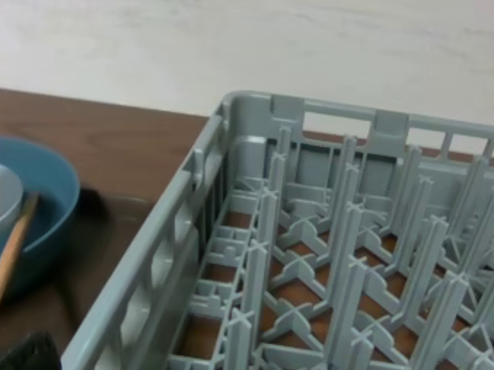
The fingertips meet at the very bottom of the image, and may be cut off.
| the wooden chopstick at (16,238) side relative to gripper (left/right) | left |
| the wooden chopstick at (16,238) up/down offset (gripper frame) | 7.2 cm down |
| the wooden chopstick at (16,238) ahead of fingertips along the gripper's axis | 17.6 cm |
